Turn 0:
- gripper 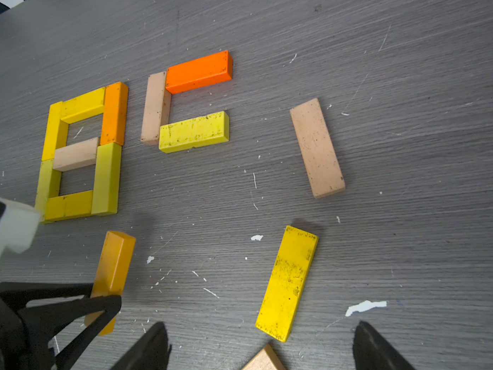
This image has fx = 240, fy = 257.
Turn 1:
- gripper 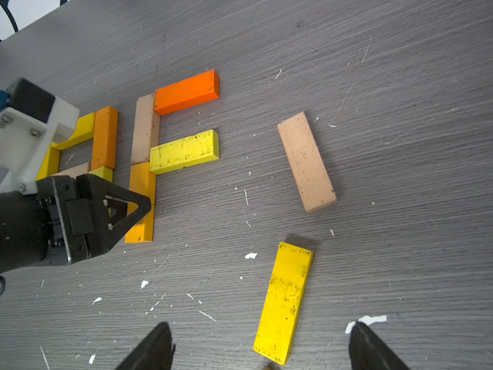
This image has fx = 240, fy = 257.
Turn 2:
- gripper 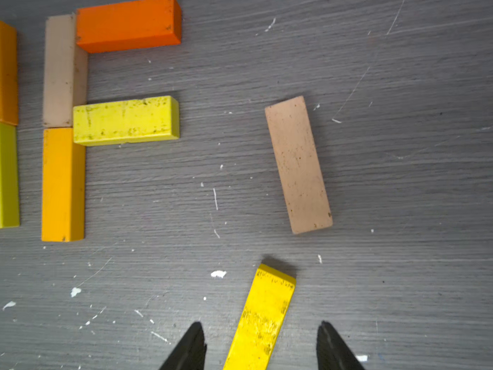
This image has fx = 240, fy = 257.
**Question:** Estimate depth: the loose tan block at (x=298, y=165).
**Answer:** 17.1cm.

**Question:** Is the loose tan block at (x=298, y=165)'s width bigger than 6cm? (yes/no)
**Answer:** No.

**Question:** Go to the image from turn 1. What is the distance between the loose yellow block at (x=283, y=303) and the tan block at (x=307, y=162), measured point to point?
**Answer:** 12.1cm.

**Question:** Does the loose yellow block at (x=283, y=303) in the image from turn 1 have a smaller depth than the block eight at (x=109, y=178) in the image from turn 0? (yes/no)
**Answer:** Yes.

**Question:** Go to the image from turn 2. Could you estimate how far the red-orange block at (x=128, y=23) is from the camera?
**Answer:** 19.8cm.

